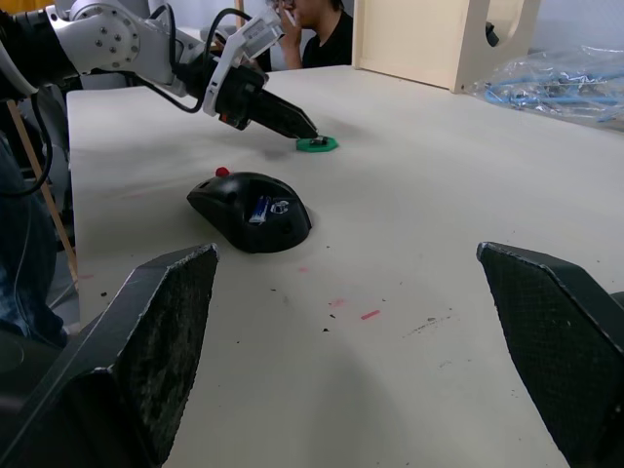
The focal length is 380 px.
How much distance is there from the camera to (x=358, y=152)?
42.6 cm

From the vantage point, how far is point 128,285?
69mm

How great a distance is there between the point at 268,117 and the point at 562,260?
1.175ft

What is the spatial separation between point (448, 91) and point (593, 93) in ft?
0.85

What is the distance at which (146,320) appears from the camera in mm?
62

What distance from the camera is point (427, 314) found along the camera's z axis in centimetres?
20.4

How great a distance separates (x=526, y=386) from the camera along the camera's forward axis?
8.1 cm

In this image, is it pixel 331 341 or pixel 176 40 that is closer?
pixel 331 341

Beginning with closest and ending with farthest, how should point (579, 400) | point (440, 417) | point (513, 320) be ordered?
point (579, 400) → point (513, 320) → point (440, 417)

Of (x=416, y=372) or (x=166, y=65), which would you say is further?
(x=166, y=65)

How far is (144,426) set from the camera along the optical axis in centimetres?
6.0

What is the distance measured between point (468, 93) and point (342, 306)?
628mm

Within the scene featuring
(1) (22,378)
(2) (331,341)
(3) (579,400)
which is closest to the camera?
(3) (579,400)

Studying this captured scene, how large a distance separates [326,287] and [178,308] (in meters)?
0.16

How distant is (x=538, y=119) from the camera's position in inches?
21.69

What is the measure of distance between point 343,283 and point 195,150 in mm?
276

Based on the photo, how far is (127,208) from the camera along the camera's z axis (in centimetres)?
31.5

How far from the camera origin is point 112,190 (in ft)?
1.11

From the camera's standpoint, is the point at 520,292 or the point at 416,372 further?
the point at 416,372

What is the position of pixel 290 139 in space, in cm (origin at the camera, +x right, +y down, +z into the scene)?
(-2.6, -11.0, 46.3)

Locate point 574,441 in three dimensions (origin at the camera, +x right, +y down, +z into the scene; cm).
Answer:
(4.6, 3.7, 6.6)

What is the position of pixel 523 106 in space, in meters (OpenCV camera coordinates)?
(0.334, -0.197, 0.598)
